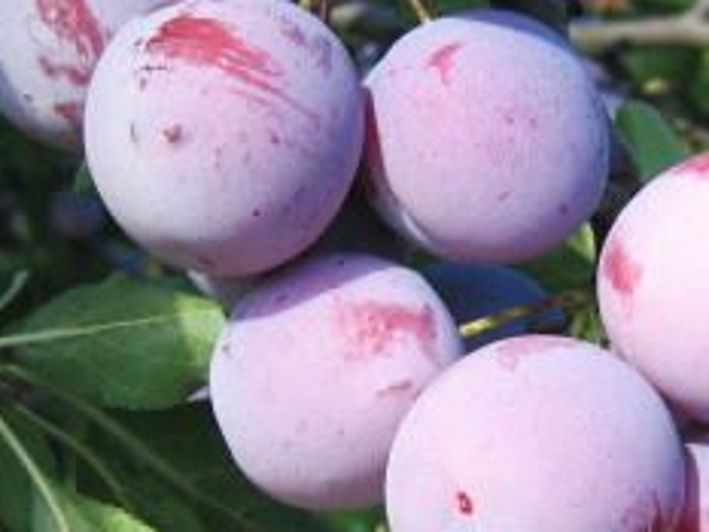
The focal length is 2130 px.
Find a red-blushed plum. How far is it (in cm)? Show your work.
Pixel: (537, 478)
Edges: (391, 527), (677, 430)
Apparent size = √((677 − 391)² + (527 − 430)²) = 302 px
True size ≈ 4.1 cm
Distance = focal length × true size ÷ apparent size = 2130 × 4.1 ÷ 302 = 28.9 cm
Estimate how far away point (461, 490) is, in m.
0.284
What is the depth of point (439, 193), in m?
0.303
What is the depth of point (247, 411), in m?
0.304
